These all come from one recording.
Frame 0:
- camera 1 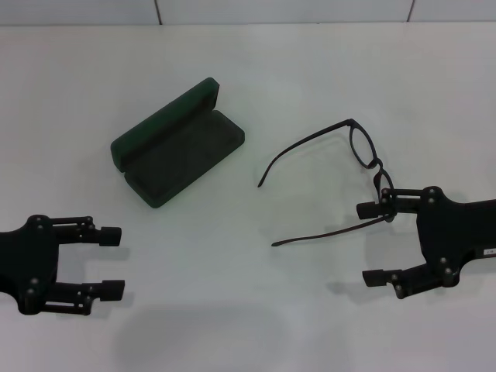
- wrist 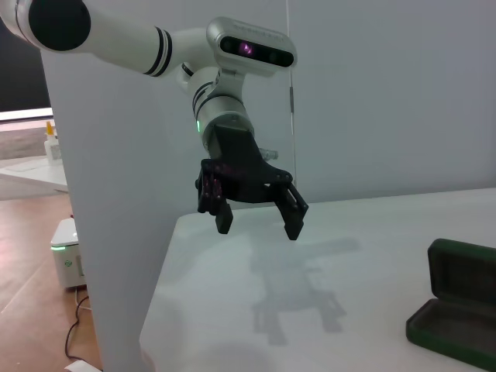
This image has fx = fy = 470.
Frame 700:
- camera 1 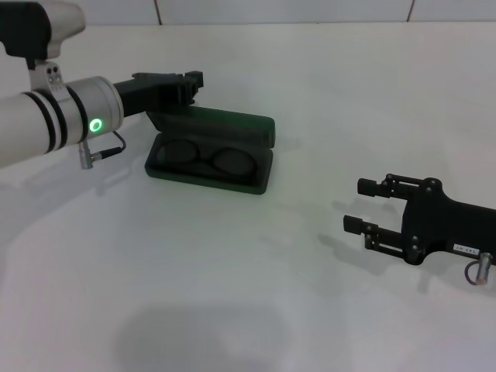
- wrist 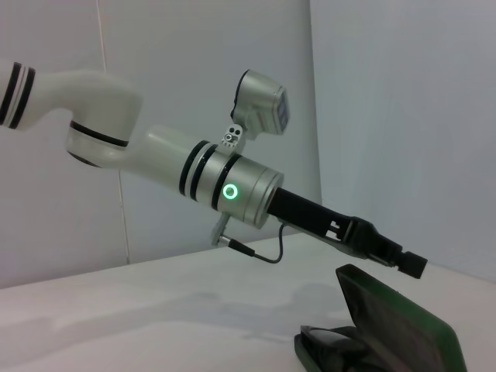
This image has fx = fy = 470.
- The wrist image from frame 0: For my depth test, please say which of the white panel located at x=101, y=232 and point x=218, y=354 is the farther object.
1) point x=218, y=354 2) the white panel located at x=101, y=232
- 2
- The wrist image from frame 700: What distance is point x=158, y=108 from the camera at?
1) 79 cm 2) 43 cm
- 1
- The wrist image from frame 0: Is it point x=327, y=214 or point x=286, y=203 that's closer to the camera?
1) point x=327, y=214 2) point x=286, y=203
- 2
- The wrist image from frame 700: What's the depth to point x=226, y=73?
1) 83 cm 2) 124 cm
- 1
